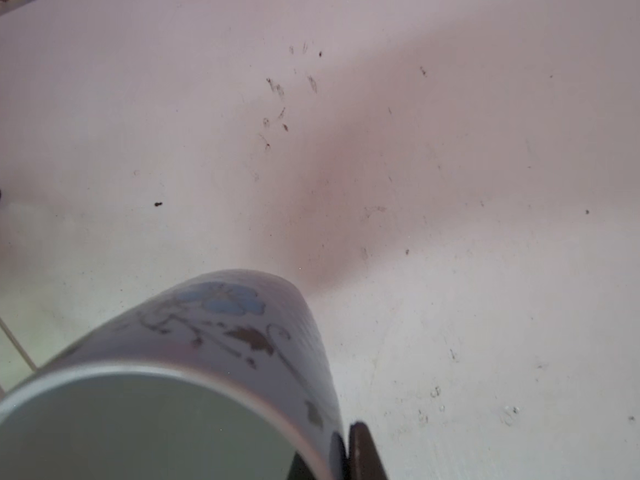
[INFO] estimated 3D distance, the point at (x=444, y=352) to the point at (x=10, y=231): 32.1 cm
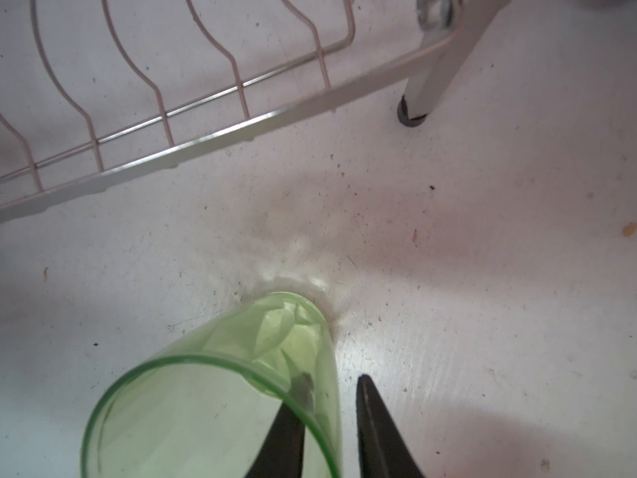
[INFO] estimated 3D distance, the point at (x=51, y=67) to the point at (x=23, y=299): 14.7 cm
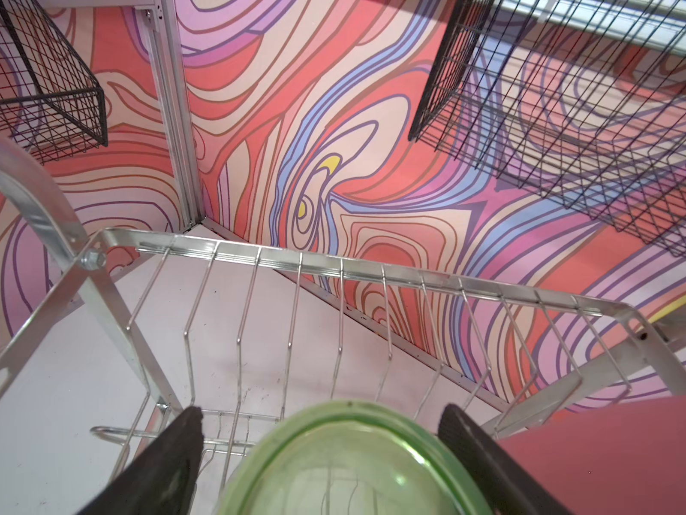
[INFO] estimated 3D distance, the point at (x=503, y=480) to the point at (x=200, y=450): 8.5 cm
